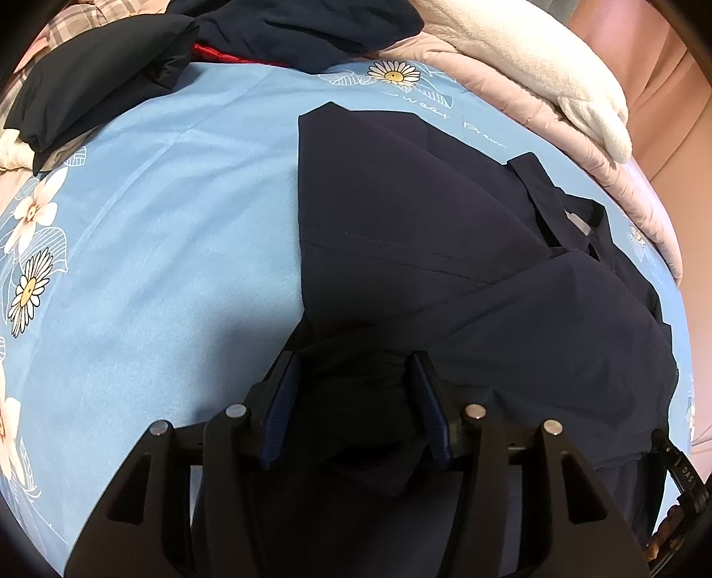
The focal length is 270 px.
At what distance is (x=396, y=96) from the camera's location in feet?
0.88

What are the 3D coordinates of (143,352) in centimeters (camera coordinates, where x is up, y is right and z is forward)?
(-3.0, -10.4, 10.2)

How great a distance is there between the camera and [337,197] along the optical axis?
0.428 feet

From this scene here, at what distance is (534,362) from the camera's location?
0.380 ft

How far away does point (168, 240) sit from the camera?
0.427 feet

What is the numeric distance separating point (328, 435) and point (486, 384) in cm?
7.5

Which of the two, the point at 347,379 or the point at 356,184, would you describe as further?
the point at 356,184

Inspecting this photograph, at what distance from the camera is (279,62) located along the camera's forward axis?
25.3cm

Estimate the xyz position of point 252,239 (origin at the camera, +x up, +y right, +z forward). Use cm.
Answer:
(2.9, -5.8, 14.2)

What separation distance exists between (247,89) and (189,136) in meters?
0.10

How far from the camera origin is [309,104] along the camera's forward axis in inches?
8.66

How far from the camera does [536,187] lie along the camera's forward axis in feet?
0.69

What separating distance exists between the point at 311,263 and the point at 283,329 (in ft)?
0.11

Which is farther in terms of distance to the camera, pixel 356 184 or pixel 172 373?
pixel 356 184

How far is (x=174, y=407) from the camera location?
9.6 centimetres

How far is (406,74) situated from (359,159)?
0.31 metres

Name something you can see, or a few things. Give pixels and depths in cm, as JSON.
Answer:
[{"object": "dark navy shirt", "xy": [445, 248], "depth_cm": 12.6}, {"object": "light blue flowered bed sheet", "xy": [155, 248], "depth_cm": 12.6}]

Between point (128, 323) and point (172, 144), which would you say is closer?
point (128, 323)
